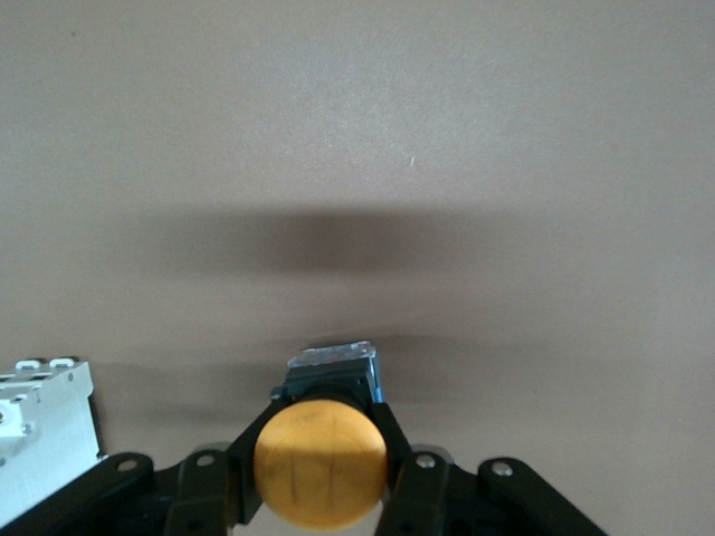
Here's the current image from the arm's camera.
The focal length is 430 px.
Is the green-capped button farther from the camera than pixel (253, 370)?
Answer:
no green-capped button in view
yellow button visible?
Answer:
yes
